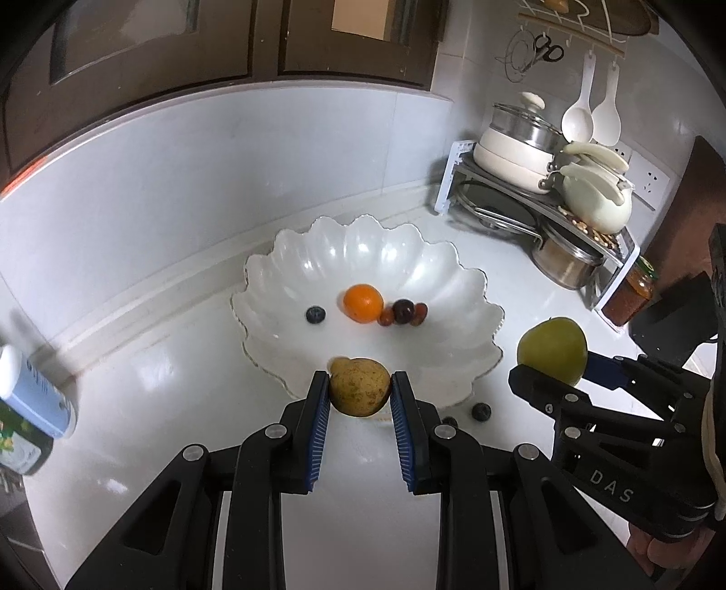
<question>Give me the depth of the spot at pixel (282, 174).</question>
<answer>About 325mm.</answer>
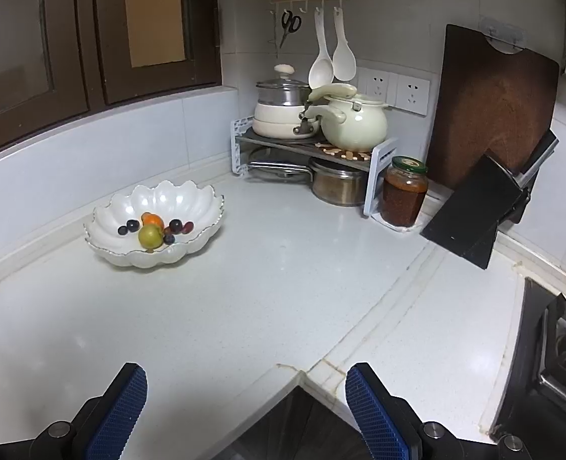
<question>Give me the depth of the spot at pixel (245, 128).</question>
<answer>About 822mm.</answer>
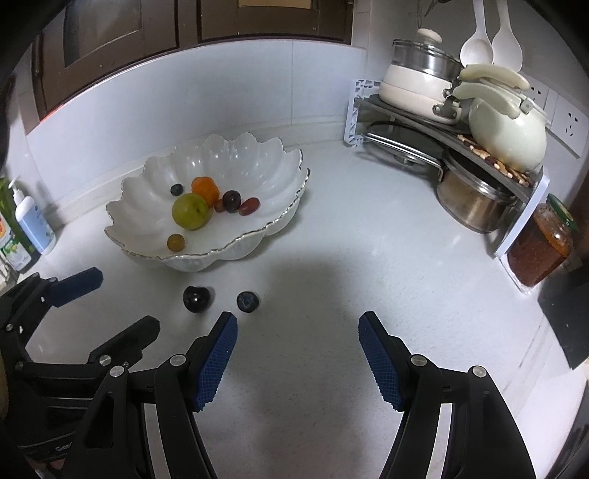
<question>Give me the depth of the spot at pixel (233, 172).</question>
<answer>About 357mm.</answer>
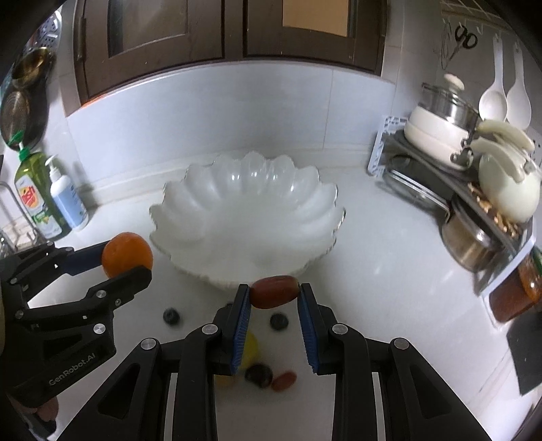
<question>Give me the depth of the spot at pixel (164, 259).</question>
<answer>About 295mm.</answer>
